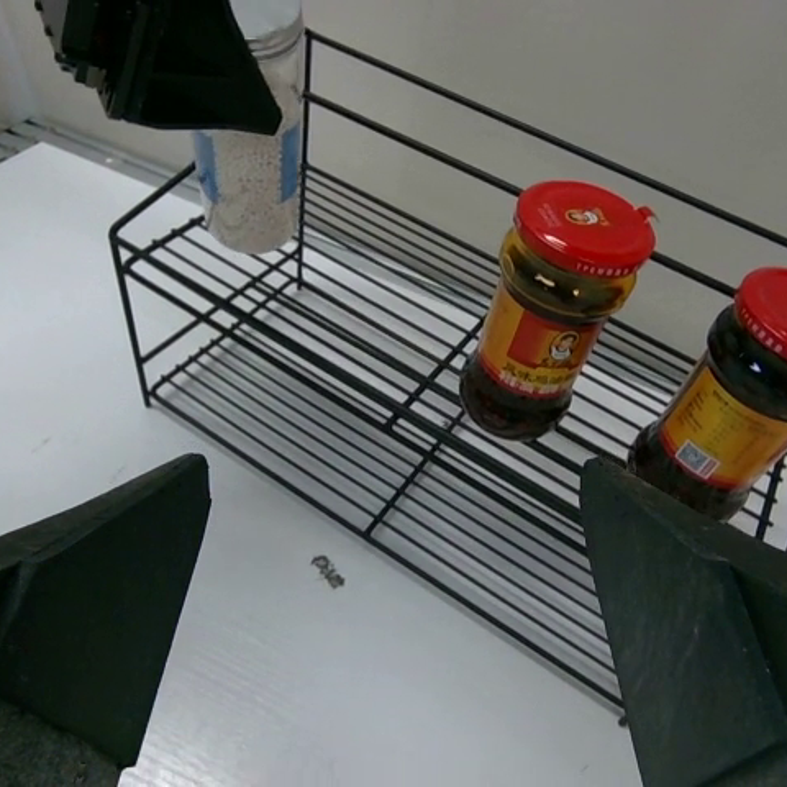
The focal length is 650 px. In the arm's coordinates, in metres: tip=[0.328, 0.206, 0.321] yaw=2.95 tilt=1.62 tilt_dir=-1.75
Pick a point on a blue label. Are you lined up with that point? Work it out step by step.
Blue label: pixel (291, 140)
Spot straight below the gripper: (338, 779)
Gap right in the picture: about -0.058 m
Gap up in the picture: about 0.247 m
Picture right, in the arm's axes = (cos(yaw), sin(yaw)) = (cos(2.95), sin(2.95)) = (-0.982, 0.190)
Picture up, in the arm's axes = (-sin(yaw), cos(yaw)) = (-0.190, -0.982)
Move = gap right * picture right + gap up * picture up = -0.058 * (-0.982, 0.190) + 0.247 * (-0.190, -0.982) = (0.010, -0.254) m
Goal = tip + move = (0.328, 0.206) + (0.010, -0.254) = (0.338, -0.048) m
Distance to move = sqrt(0.010^2 + (-0.254)^2) = 0.254 m
Lined up (within 0.02 m)? 0.254 >= 0.02, so no
